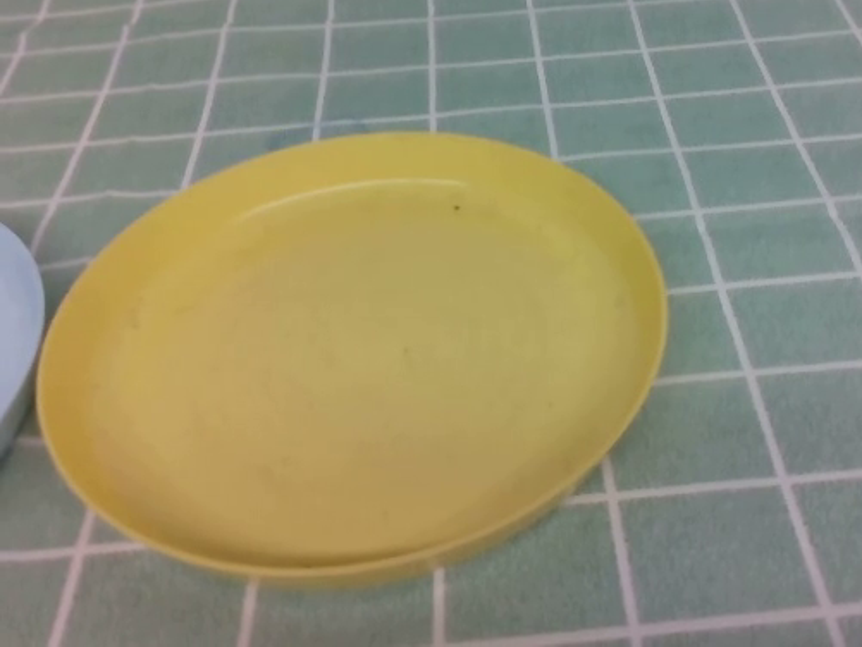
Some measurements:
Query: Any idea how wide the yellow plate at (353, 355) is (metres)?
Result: My estimate is 0.186m.
